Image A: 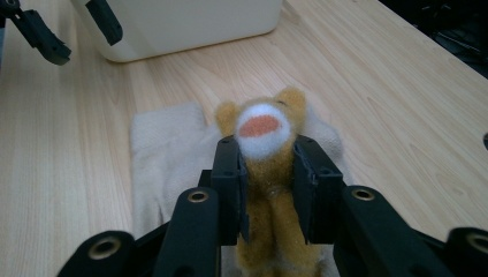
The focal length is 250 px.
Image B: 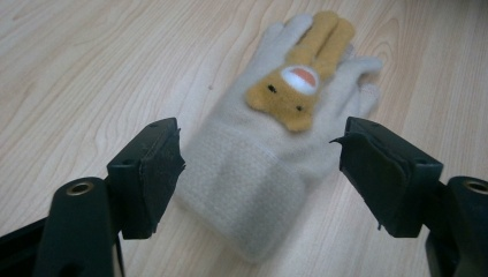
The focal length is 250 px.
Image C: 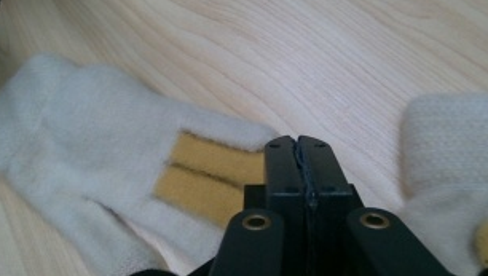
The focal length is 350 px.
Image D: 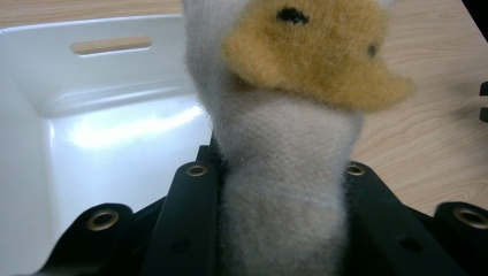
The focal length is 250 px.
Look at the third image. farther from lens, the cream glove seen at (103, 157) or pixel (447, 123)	The cream glove seen at (103, 157).
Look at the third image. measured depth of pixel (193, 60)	23.0 cm.
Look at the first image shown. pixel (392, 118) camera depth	30.1 cm.
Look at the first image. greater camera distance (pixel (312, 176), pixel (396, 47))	Pixel (396, 47).
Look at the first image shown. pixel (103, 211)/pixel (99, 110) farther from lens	Pixel (99, 110).
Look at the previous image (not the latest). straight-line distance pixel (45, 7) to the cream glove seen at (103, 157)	16.1 cm.
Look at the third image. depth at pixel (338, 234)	7.7 cm.
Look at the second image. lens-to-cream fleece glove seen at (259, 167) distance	14.1 cm.
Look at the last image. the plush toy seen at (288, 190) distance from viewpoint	6.3 cm.
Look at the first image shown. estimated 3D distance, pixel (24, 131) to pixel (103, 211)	14.0 cm.
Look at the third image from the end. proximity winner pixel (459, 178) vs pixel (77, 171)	Pixel (459, 178).
